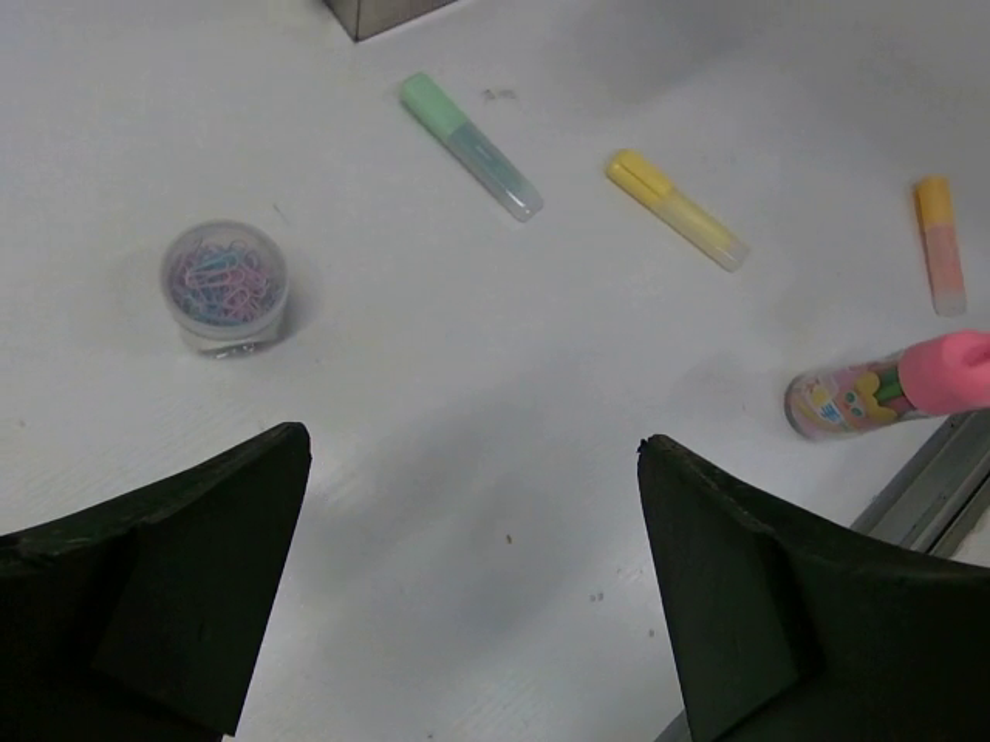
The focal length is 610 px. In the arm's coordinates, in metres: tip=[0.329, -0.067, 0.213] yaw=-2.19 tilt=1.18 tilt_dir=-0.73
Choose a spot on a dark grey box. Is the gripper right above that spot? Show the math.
Dark grey box: pixel (368, 22)
Spot straight below the gripper: (394, 503)
Gap right in the image: about -0.036 m
Gap up in the image: about 0.306 m
Image right, in the arm's axes = (cos(yaw), sin(yaw)) = (cos(-2.19), sin(-2.19)) = (-0.580, -0.814)
Image up, in the arm's axes = (-sin(yaw), cos(yaw)) = (0.814, -0.580)
Move = gap right * image right + gap up * image up = -0.036 * (-0.580, -0.814) + 0.306 * (0.814, -0.580) = (0.270, -0.148) m
New position = tip + move = (0.329, -0.067) + (0.270, -0.148) = (0.599, -0.215) m
Distance to move = sqrt(0.270^2 + (-0.148)^2) = 0.308 m
Lined up (within 0.02 m)? 0.308 >= 0.02, so no
